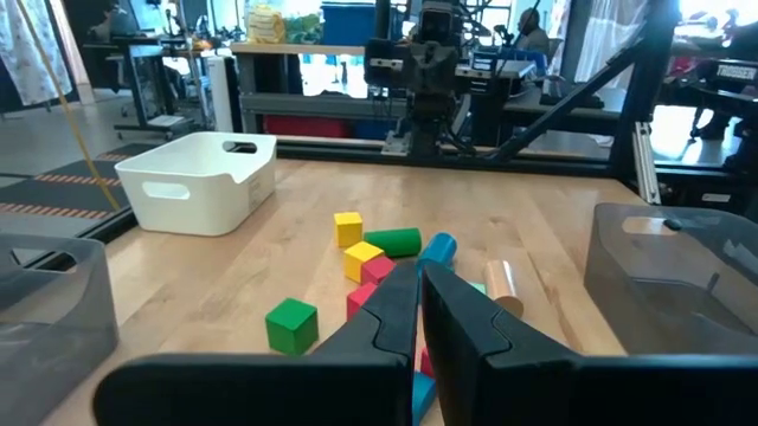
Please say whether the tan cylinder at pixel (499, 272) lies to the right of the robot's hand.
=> yep
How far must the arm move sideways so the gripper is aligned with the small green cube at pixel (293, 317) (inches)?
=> 3.1 left
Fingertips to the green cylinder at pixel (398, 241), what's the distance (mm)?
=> 314
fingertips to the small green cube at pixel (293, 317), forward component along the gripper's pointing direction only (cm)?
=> 15.4
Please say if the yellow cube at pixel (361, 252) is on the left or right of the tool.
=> left
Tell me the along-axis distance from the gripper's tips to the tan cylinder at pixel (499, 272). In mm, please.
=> 228
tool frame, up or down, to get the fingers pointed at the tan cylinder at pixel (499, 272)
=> down
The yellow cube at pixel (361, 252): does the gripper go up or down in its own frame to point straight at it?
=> down
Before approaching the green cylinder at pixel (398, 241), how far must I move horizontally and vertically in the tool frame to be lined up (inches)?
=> 0.3 right, then 4.5 down
